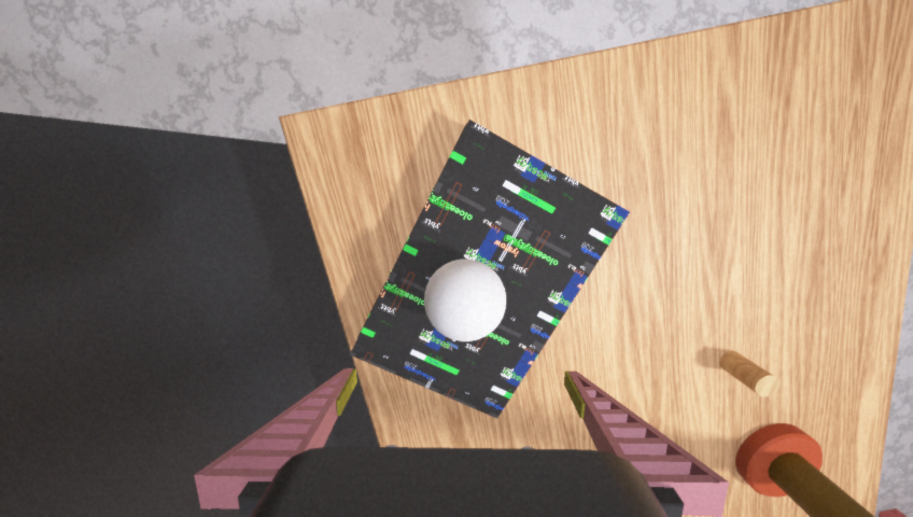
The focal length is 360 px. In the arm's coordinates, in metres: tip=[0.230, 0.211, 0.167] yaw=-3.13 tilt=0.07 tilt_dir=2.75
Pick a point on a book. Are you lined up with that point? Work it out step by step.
Book: pixel (506, 234)
Going straight down, the gripper lands at: (451, 288)
Gap right in the picture: about 0.050 m
Gap up in the picture: about 0.028 m
Picture right, in the arm's axes = (cos(yaw), sin(yaw)) = (cos(-3.13), sin(-3.13)) = (-1.000, -0.012)
Picture up, in the arm's axes = (-sin(yaw), cos(yaw)) = (0.012, -1.000)
Move = gap right * picture right + gap up * picture up = 0.050 * (-1.000, -0.012) + 0.028 * (0.012, -1.000) = (-0.050, -0.029) m
Target = tip + move = (0.230, 0.211) + (-0.050, -0.029) = (0.180, 0.182) m
Distance to move = sqrt((-0.050)^2 + (-0.029)^2) = 0.058 m
Lined up (within 0.02 m)? 0.058 >= 0.02, so no
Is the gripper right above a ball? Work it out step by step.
Ball: pixel (465, 299)
Going straight down, the gripper lands at: (451, 288)
Gap right in the picture: about 0.010 m
Gap up in the picture: about -0.007 m
Picture right, in the arm's axes = (cos(yaw), sin(yaw)) = (cos(-3.13), sin(-3.13)) = (-1.000, -0.012)
Picture up, in the arm's axes = (-sin(yaw), cos(yaw)) = (0.012, -1.000)
Move = gap right * picture right + gap up * picture up = 0.010 * (-1.000, -0.012) + (-0.007) * (0.012, -1.000) = (-0.010, 0.007) m
Target = tip + move = (0.230, 0.211) + (-0.010, 0.007) = (0.220, 0.218) m
Distance to move = sqrt((-0.010)^2 + 0.007^2) = 0.012 m
Lined up (within 0.02 m)? 0.012 < 0.02, so yes
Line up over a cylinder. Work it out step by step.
Cylinder: pixel (749, 374)
Going straight down, the gripper lands at: (451, 288)
Gap right in the picture: about 0.303 m
Gap up in the picture: about -0.116 m
Picture right, in the arm's axes = (cos(yaw), sin(yaw)) = (cos(-3.13), sin(-3.13)) = (-1.000, -0.012)
Picture up, in the arm's axes = (-sin(yaw), cos(yaw)) = (0.012, -1.000)
Move = gap right * picture right + gap up * picture up = 0.303 * (-1.000, -0.012) + (-0.116) * (0.012, -1.000) = (-0.304, 0.112) m
Target = tip + move = (0.230, 0.211) + (-0.304, 0.112) = (-0.074, 0.323) m
Distance to move = sqrt((-0.304)^2 + 0.112^2) = 0.324 m
Lined up before moving (within 0.02 m)? 0.324 >= 0.02, so no
